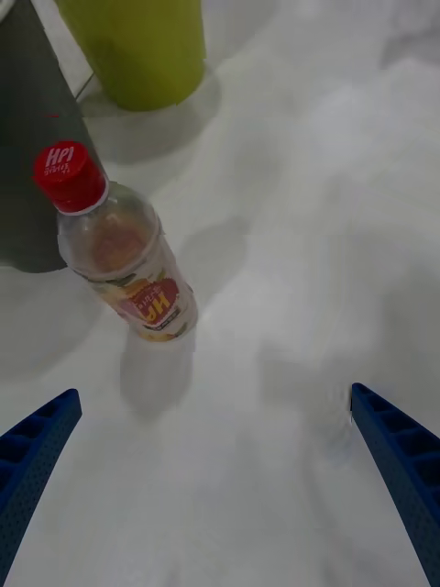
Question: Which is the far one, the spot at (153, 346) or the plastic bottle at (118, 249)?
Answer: The spot at (153, 346)

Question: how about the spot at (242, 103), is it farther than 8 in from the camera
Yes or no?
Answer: Yes

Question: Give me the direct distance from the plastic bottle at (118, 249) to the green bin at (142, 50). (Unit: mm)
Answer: 335 mm

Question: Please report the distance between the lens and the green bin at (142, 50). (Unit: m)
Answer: 0.425 m

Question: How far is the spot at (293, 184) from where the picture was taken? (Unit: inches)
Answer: 16.6 in

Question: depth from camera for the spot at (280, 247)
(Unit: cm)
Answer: 39.0 cm

